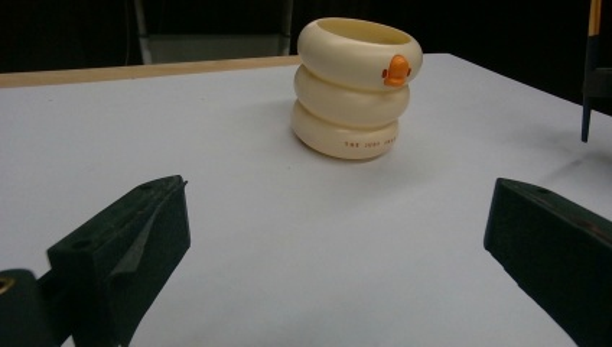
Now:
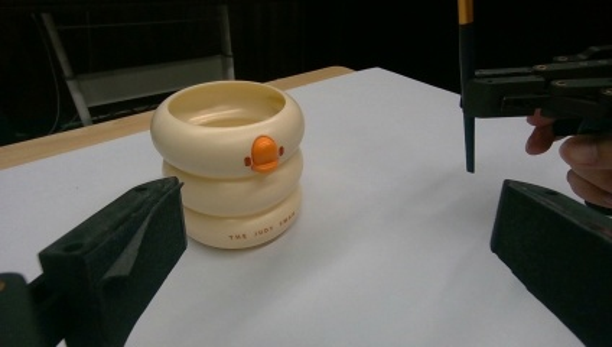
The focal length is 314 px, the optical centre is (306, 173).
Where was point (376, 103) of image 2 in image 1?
[450, 80]
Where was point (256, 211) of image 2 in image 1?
[369, 125]
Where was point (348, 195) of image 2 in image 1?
[431, 142]
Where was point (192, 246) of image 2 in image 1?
[303, 152]
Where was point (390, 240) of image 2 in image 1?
[471, 179]
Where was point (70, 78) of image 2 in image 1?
[143, 36]
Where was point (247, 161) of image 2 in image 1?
[384, 73]
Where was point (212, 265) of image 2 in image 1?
[322, 167]
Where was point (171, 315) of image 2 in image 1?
[294, 193]
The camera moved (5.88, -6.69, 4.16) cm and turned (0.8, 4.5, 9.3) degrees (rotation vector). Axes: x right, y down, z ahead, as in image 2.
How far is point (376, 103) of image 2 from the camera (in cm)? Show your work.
In image 1: (450, 80)
Lens distortion: small
Without the rotation = (450, 80) rotated by (-0.8, -4.5, -9.3) degrees = (405, 68)
Shift in y = 68 - 103 = -35 px
Pixels from centre = 68 - 173 = -105 px
Depth = (focal length · move down - pixels from centre · move ahead) / shift = (314 · (-6.69) - (-105) · 4.16) / (-35) = (-2100.66 - (-436.8)) / (-35) = -1663.86 / (-35) = 47.5 cm
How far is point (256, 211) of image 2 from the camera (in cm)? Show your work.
In image 1: (369, 125)
Lens distortion: small
Without the rotation = (369, 125) rotated by (-0.8, -4.5, -9.3) degrees = (336, 123)
Shift in y = 123 - 211 = -88 px
Pixels from centre = 123 - 173 = -50 px
Depth = (focal length · move down - pixels from centre · move ahead) / shift = (314 · (-6.69) - (-50) · 4.16) / (-88) = (-2100.66 - (-208)) / (-88) = -1892.66 / (-88) = 21.5 cm
